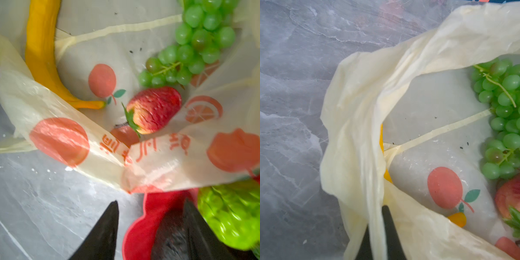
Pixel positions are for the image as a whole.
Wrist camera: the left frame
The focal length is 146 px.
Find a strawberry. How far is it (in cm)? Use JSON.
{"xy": [154, 109], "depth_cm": 16.8}
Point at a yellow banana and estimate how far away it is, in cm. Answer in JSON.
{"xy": [40, 56], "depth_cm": 19.0}
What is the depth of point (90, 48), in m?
0.21
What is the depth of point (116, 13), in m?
0.20
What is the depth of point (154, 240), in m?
0.20
